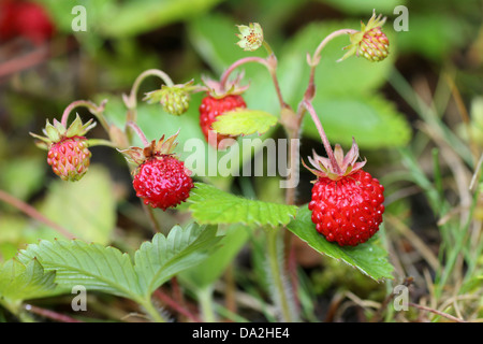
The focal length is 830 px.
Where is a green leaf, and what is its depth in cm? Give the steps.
Position in the image: (119, 264)
Edge pixels: (23, 262), (216, 247)
Size in the image = sqrt((216 - 23)^2 + (262 - 247)^2) = 194 px
True size: about 3.5 cm
Distance = focal length * true size / size in the image = 830 * 3.5 / 194 = 15.0 cm
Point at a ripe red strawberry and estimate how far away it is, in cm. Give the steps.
Position in the image: (346, 199)
Edge pixels: (336, 145), (355, 244)
Size in the image = sqrt((355 - 336)^2 + (244 - 145)^2) = 101 px
True size: about 1.8 cm
Distance = focal length * true size / size in the image = 830 * 1.8 / 101 = 14.8 cm
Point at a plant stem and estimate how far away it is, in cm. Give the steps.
Position in the image: (279, 276)
Edge pixels: (271, 229), (288, 321)
Size in the image = sqrt((288 - 271)^2 + (321 - 229)^2) = 94 px
True size: about 1.9 cm
Distance = focal length * true size / size in the image = 830 * 1.9 / 94 = 16.8 cm
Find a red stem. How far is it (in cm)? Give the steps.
Position in the image: (322, 134)
Edge pixels: (306, 100), (339, 172)
Size in the image = sqrt((339 - 306)^2 + (172 - 100)^2) = 79 px
True size: about 1.4 cm
Distance = focal length * true size / size in the image = 830 * 1.4 / 79 = 14.7 cm
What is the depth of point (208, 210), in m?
0.14
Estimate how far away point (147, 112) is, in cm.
20.7
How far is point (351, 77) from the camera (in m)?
0.24
